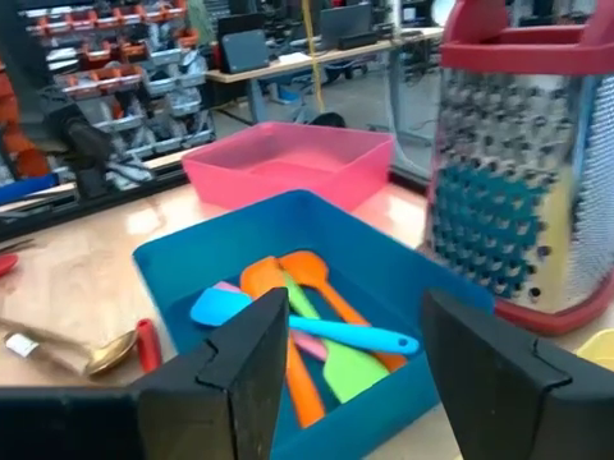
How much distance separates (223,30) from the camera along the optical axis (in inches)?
81.02

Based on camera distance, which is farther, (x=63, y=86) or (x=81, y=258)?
(x=63, y=86)

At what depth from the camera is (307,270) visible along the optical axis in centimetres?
41.4

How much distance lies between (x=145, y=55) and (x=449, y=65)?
2.064 metres

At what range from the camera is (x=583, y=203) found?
0.861 feet

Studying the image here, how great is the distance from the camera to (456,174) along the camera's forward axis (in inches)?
12.22

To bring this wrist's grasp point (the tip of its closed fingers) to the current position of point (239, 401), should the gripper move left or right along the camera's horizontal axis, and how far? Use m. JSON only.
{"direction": "left", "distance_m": 0.022}

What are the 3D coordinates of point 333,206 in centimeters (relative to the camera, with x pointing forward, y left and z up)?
(39.8, -2.5, 2.3)

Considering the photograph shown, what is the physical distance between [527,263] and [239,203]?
0.360 m

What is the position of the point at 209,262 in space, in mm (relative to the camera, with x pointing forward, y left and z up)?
(413, 97, -32)

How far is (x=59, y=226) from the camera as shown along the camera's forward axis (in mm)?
602

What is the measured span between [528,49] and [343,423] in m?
0.237

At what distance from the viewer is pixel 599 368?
6.2 centimetres

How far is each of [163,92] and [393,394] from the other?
2.149 meters

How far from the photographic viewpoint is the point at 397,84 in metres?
3.055

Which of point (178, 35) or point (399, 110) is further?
point (399, 110)

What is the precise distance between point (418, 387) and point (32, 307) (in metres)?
0.403

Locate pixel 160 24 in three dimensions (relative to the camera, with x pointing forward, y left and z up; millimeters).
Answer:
(1988, 702, 984)

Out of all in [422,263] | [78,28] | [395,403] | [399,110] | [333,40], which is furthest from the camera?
[399,110]

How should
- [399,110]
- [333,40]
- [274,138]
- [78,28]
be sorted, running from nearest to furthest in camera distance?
[274,138] < [78,28] < [333,40] < [399,110]

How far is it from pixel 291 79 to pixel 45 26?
2.089 metres

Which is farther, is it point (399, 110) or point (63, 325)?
point (399, 110)

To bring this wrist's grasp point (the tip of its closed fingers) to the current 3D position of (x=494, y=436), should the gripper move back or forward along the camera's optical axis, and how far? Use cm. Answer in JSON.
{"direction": "back", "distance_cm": 3.9}

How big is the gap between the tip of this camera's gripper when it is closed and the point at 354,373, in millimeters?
192

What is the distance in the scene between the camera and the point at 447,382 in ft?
0.290

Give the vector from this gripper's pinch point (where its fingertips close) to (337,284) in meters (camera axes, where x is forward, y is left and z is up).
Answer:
(0.287, -0.017, -0.033)

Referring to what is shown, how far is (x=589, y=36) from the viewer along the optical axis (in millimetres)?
223
